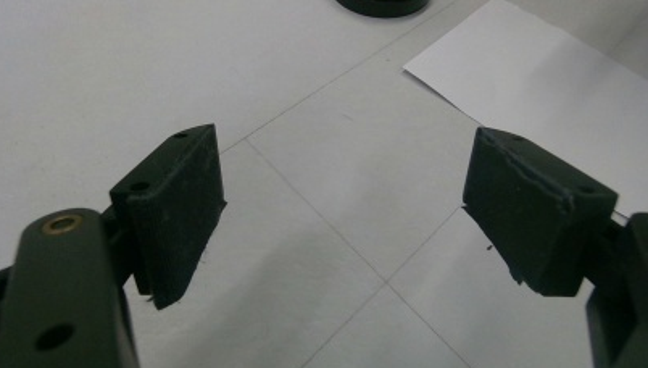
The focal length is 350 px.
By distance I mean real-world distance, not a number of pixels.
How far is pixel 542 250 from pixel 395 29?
0.176m

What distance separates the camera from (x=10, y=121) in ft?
0.545

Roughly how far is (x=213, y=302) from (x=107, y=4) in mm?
202

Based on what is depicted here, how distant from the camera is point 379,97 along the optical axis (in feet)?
0.604

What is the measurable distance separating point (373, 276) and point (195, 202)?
3.08 inches

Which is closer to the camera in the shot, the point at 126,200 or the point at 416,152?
the point at 126,200

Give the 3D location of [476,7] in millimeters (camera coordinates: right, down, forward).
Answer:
(100, -116, 228)

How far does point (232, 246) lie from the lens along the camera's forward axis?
14.1 cm

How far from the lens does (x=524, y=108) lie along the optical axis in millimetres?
184

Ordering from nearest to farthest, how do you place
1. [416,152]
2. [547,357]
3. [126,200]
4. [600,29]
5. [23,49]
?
1. [126,200]
2. [547,357]
3. [416,152]
4. [23,49]
5. [600,29]

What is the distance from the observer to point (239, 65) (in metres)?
0.192

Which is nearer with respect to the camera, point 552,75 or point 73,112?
point 73,112

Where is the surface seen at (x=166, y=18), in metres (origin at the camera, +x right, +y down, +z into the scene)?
(-0.096, -0.101, 0.210)

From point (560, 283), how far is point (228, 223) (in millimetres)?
115

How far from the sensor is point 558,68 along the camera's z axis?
201 mm

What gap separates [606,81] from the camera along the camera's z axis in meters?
0.197

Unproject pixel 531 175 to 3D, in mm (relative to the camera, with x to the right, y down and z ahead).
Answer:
(45, -2, 77)

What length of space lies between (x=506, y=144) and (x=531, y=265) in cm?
3.0

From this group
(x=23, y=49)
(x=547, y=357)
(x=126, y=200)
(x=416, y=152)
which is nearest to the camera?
(x=126, y=200)

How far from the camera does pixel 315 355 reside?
12.2 centimetres

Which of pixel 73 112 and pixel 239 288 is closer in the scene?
pixel 239 288

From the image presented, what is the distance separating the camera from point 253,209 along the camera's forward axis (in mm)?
149

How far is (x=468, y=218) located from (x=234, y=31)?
16.6 centimetres
